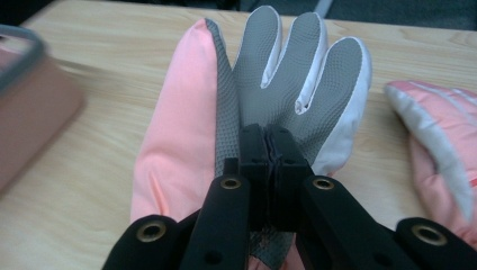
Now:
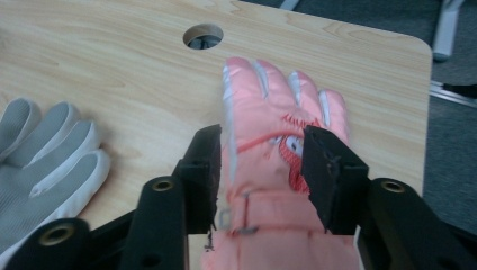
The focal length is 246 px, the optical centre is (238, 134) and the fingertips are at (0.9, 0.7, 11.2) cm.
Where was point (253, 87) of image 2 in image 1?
[456, 112]
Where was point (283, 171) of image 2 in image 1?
out of view
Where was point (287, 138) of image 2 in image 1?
out of view
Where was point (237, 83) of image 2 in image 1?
[436, 110]
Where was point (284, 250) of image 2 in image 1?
out of view
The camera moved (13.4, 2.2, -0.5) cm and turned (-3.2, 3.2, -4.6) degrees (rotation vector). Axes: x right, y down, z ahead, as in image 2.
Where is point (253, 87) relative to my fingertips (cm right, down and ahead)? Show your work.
Same point in image 1: (456, 112)
Lens distortion: small
Corrected for the turn = (456, 112) rotated by (3.2, -3.2, 4.6) degrees = (435, 116)
Disparity in x = 435 - 253 = 182 px
Pixels from centre = 435 - 238 = 197 px
Depth = (focal length × move right - pixels from centre × move ahead) / disparity = (246 × 13.4 - 197 × (-0.5)) / 182 = (3296.4 - (-98.5)) / 182 = 3394.9 / 182 = 18.7 cm
Right of the camera = (x - centre x) × depth / focal length = (253 - 238) × 18.7 / 246 = 1.1 cm
Down from the camera = (y - centre y) × depth / focal length = (87 - 134) × 18.7 / 246 = -3.6 cm
Offset = (right, down, depth) - fingertips = (1.1, -3.6, 18.7) - (0.9, 0.7, 11.2) = (0.2, -4.3, 7.5) cm
Would closing now pinch that exact spot? no
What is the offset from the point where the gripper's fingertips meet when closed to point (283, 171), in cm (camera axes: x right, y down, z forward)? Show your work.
Same point in image 1: out of view, so can't triangulate
Estimated depth ≈ 13.4 cm
Right of the camera = (x - centre x) × depth / focal length = (283 - 238) × 13.4 / 246 = 2.5 cm
Down from the camera = (y - centre y) × depth / focal length = (171 - 134) × 13.4 / 246 = 2.0 cm
Offset = (right, down, depth) - fingertips = (2.5, 2.0, 13.4) - (0.9, 0.7, 11.2) = (1.6, 1.3, 2.2) cm
Would closing now pinch that exact spot? no
